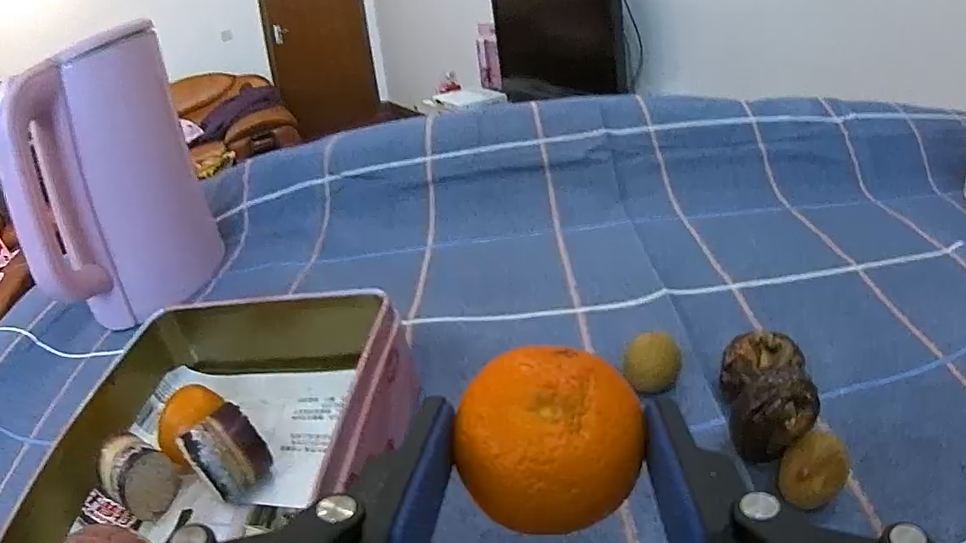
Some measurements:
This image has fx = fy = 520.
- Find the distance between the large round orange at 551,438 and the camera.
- Close to 10 cm.
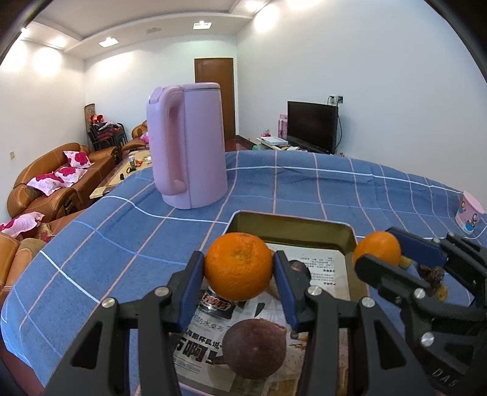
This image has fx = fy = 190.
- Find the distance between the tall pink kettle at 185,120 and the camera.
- Close to 25 cm.
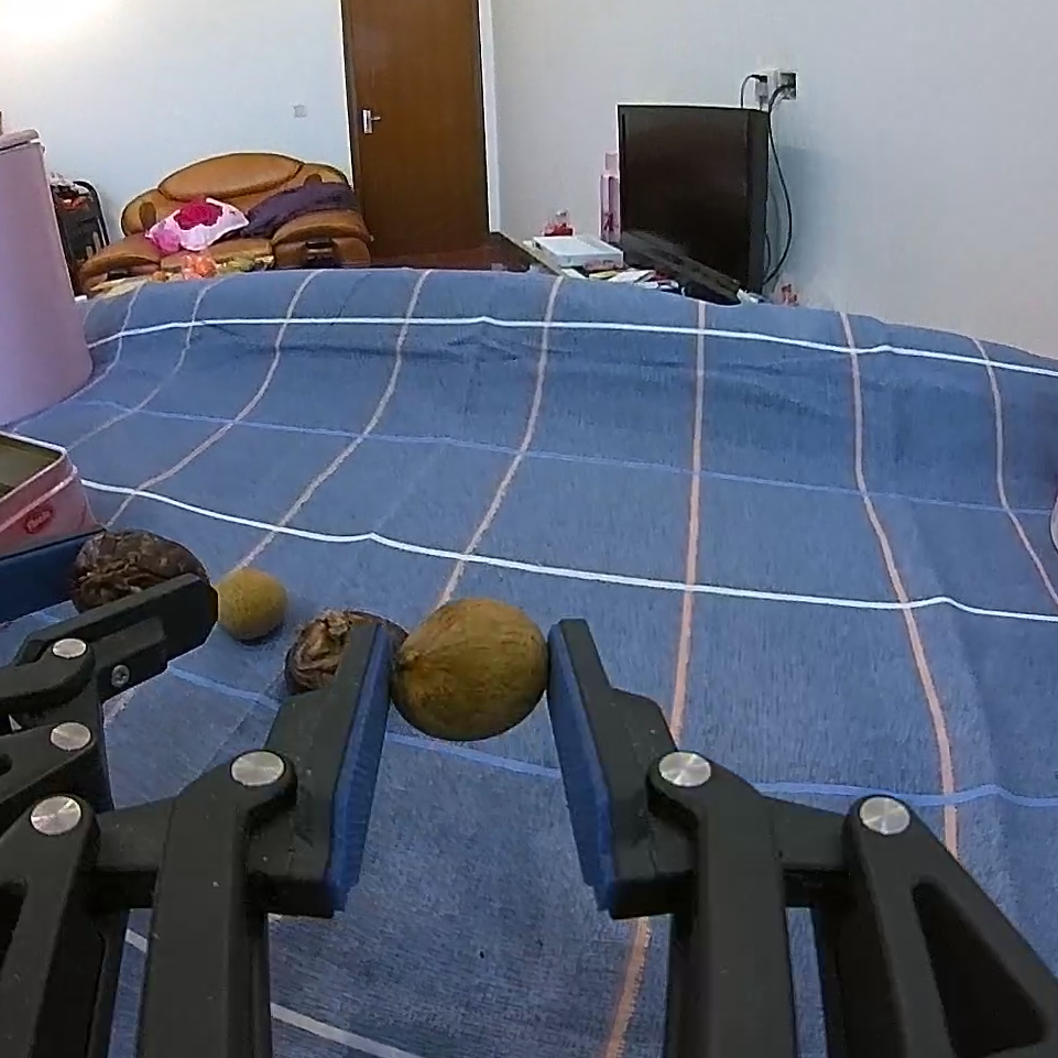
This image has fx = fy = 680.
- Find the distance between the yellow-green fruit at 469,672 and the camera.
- Close to 11 cm.
